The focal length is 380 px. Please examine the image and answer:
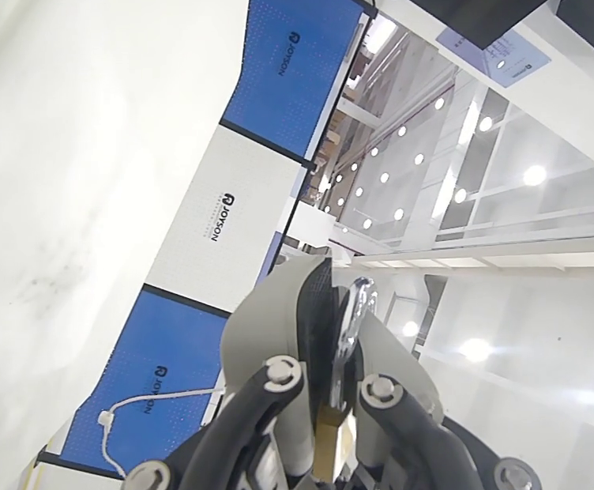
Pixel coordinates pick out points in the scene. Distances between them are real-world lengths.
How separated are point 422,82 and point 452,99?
3.976 feet

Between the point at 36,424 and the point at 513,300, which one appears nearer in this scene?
the point at 36,424

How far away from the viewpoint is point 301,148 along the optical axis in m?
3.40

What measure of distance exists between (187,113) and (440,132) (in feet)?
36.28

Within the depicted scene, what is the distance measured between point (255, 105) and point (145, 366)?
2.36 meters

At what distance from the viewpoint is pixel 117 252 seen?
38.8cm

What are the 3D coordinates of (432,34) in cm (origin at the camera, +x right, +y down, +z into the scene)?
(122.0, -190.0, 348.0)

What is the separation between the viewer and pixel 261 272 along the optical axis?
337.8 centimetres

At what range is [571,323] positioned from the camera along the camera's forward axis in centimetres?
608.9

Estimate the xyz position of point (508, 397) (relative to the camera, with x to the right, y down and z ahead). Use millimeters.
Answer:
(4241, 3044, 6812)

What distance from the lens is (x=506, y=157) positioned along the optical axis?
26.667ft

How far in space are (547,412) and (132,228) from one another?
784.4 cm

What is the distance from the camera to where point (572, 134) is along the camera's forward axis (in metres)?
3.81

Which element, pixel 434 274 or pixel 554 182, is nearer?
pixel 554 182

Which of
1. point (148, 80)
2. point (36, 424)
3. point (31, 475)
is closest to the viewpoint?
point (148, 80)

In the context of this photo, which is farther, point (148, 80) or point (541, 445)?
point (541, 445)

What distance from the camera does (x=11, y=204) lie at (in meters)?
0.18

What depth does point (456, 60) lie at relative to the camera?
12.119ft

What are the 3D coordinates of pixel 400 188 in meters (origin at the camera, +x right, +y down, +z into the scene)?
(3.164, -1.725, 11.520)

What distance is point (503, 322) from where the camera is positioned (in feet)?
24.75

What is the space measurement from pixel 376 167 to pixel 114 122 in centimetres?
1311.5

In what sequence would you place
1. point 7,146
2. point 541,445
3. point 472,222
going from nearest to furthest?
1. point 7,146
2. point 541,445
3. point 472,222

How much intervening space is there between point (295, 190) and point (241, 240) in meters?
0.63
